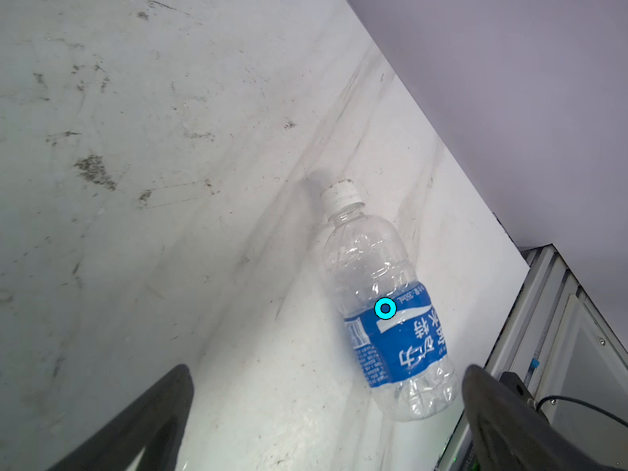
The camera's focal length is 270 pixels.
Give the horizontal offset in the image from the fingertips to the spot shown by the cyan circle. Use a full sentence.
The TCP must translate sideways to align with the spot shown by the cyan circle, by 1.5in to the right.
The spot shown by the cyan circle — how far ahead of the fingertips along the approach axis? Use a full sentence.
Moving straight along its axis, the tool tip reaches the level of the spot shown by the cyan circle after 3.0in.
